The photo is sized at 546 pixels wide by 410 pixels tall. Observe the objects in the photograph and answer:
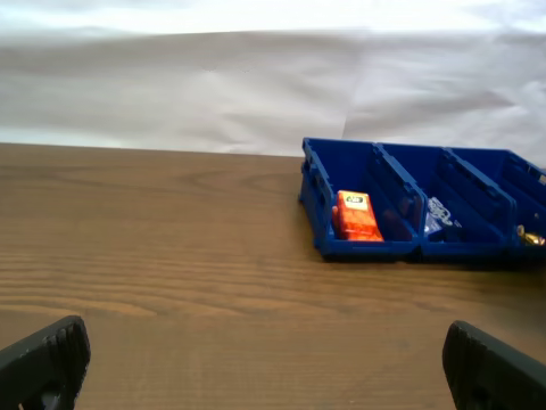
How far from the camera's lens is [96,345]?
27.9cm

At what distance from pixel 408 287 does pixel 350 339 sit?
0.103 metres

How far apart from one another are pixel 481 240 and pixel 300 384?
0.276m

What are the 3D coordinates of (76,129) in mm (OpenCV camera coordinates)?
(-315, -121, 576)

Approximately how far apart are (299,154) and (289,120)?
0.215 feet

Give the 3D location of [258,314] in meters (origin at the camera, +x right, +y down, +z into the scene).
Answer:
(-0.013, 0.097, 0.325)

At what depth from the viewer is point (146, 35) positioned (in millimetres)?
514

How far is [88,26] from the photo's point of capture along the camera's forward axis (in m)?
0.500

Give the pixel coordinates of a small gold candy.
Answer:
(527,237)

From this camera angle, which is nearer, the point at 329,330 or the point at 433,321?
the point at 329,330

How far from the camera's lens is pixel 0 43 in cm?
50.0

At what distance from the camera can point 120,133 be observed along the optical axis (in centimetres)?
58.6

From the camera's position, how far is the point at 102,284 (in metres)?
0.335

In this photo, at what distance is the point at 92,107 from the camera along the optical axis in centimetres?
56.0

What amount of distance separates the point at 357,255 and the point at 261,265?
0.104 meters

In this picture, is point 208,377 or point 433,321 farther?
point 433,321

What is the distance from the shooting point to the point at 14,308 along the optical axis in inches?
11.78

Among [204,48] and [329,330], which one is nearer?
[329,330]
